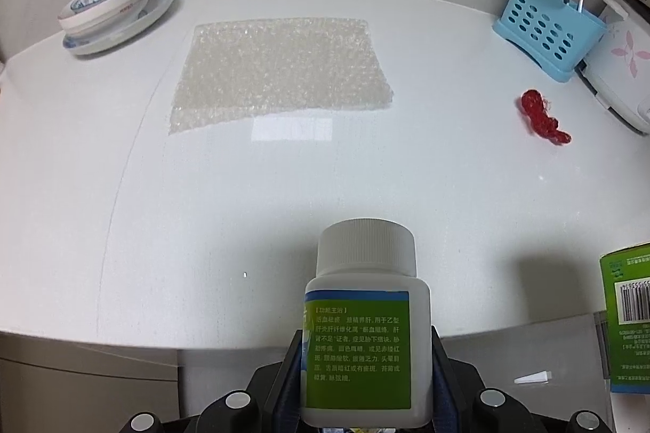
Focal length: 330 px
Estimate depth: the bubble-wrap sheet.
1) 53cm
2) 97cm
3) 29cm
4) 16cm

3

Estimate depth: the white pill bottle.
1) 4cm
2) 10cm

2

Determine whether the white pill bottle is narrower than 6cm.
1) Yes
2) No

1

